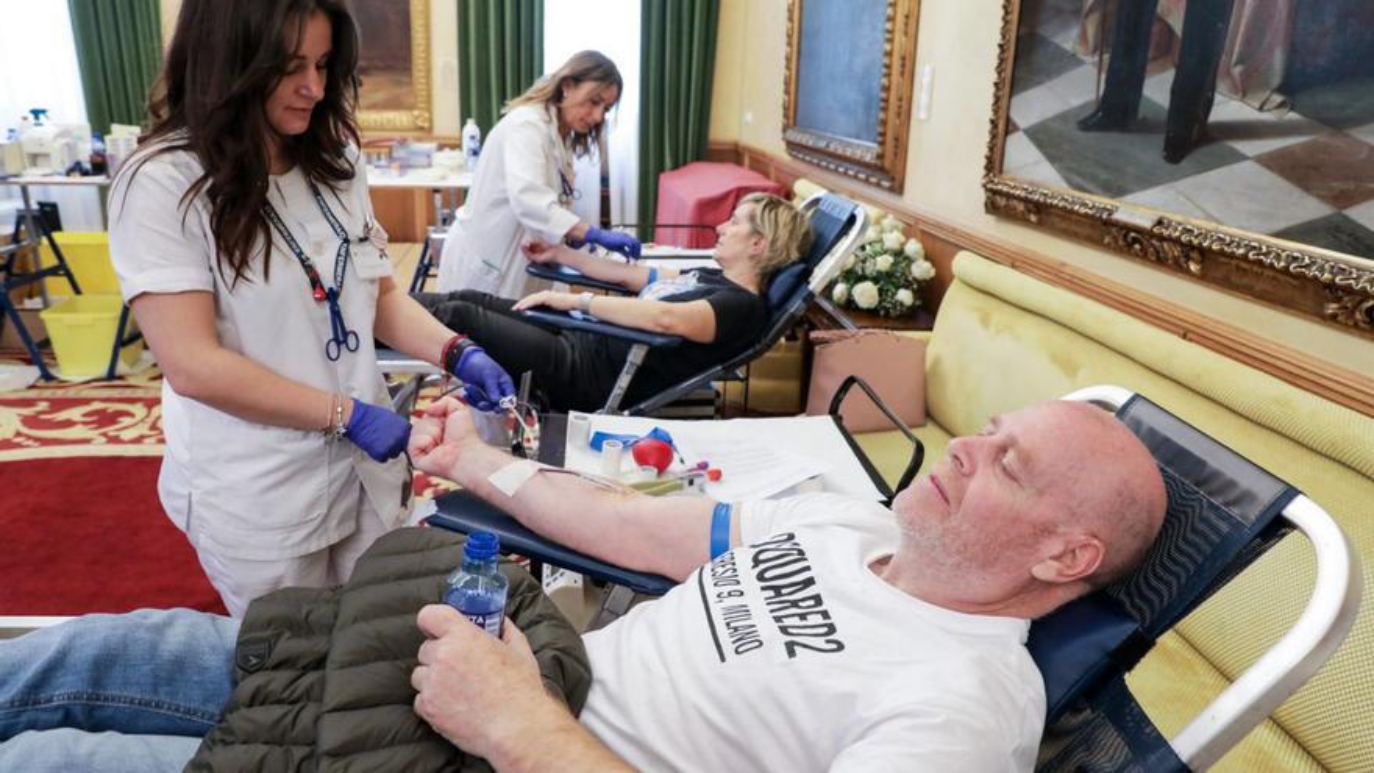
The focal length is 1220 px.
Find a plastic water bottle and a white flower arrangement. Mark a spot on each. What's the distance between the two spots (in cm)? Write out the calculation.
Plastic water bottle: pixel (480, 584), depth ≈ 149.9 cm
White flower arrangement: pixel (884, 270), depth ≈ 315.7 cm
Gap across the image ≈ 93.6 cm
Depth gap = 315.7 - 149.9 = 165.8 cm
Total distance = sqrt(gap across the image^2 + depth gap^2) = sqrt(93.6^2 + 165.8^2) = 190.4 cm
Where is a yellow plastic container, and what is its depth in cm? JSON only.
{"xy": [88, 333], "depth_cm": 390.6}
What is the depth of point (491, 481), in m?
1.821
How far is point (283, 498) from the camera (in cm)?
179.7
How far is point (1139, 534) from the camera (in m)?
1.403
